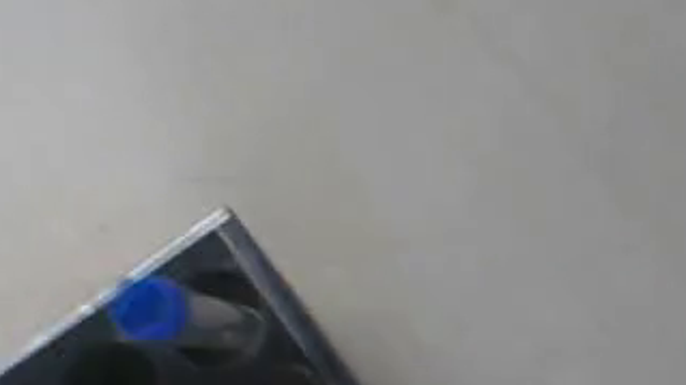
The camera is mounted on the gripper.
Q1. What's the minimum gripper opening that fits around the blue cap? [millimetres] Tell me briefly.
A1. 14mm wide.

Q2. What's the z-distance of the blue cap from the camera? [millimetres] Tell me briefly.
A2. Roughly 184mm.

